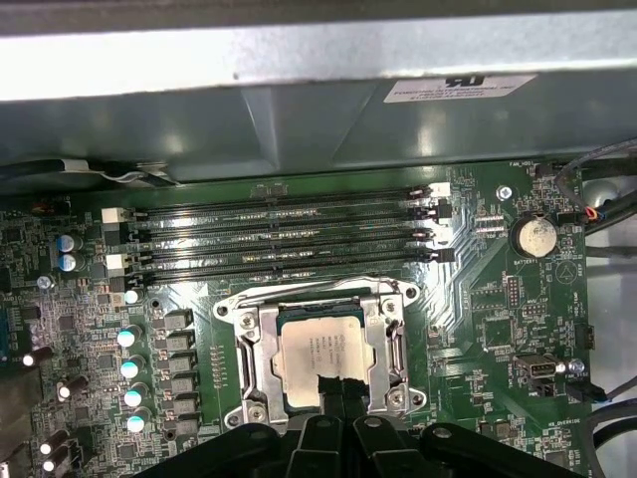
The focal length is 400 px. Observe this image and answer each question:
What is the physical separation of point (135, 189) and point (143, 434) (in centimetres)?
12.2

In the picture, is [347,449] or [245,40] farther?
[347,449]

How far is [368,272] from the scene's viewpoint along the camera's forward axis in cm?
19.8

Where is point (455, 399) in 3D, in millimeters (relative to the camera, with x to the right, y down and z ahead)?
(73, 82, 207)

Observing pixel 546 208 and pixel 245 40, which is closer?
pixel 245 40

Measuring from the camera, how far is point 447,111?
0.346ft

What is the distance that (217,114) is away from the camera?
0.11 metres

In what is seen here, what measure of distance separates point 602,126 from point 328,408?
14.0 centimetres

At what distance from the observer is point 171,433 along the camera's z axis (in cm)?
19.7

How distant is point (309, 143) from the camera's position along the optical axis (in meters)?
0.13

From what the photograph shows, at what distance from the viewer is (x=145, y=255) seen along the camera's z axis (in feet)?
0.61

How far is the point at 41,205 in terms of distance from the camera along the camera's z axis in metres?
0.17

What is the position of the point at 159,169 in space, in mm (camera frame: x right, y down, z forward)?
(-71, -34, 177)

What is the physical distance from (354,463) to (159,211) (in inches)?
5.56

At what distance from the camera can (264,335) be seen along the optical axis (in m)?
0.19

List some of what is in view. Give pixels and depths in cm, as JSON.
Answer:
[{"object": "cpu", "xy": [317, 351], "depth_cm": 19.2}]

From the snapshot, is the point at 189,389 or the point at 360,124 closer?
the point at 360,124

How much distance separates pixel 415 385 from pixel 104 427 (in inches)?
6.24
